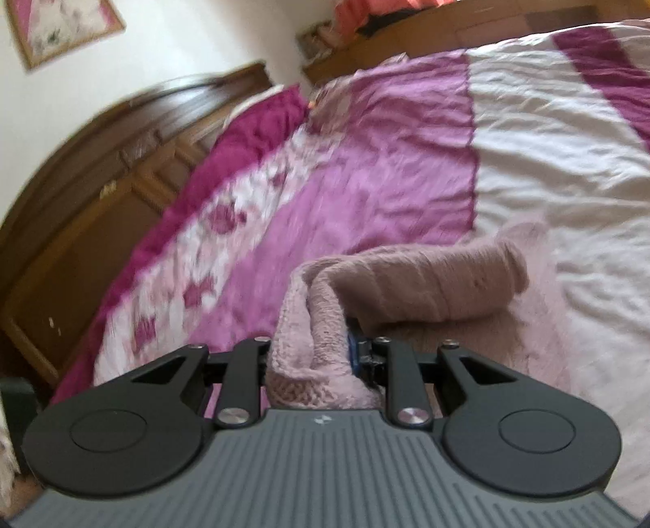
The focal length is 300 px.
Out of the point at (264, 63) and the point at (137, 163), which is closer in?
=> The point at (137, 163)
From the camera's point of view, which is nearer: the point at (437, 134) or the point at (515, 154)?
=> The point at (515, 154)
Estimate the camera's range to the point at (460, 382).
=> Around 6.6 cm
